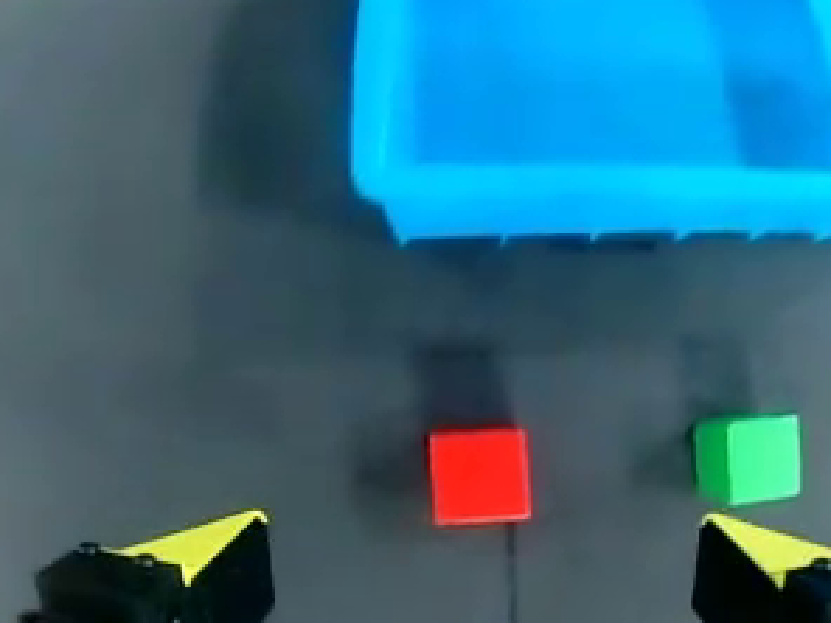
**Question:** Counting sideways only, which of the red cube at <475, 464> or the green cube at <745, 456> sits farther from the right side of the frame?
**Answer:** the red cube

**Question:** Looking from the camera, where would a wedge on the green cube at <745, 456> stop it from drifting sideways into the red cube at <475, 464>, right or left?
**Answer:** left

